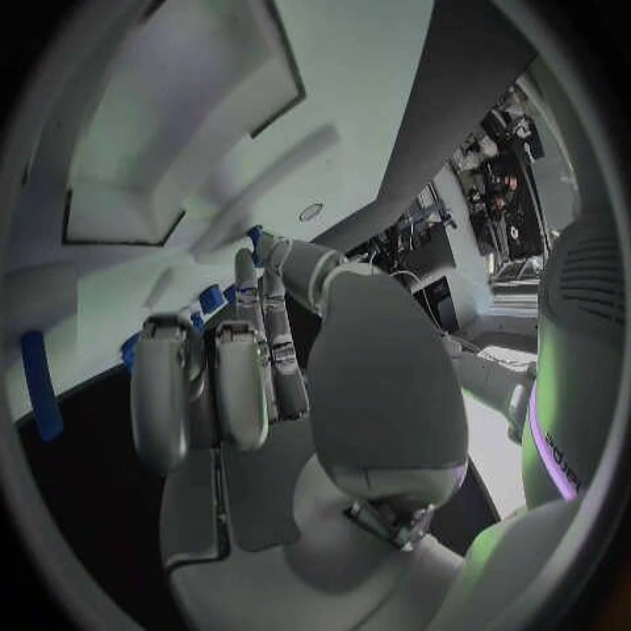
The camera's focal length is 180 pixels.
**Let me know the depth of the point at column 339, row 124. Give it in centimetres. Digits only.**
7.1

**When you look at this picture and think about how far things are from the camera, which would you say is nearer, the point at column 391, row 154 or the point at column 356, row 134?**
point at column 356, row 134

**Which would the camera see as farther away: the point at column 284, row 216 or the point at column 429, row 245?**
point at column 429, row 245

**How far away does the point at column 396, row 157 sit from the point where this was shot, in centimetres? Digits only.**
13.1

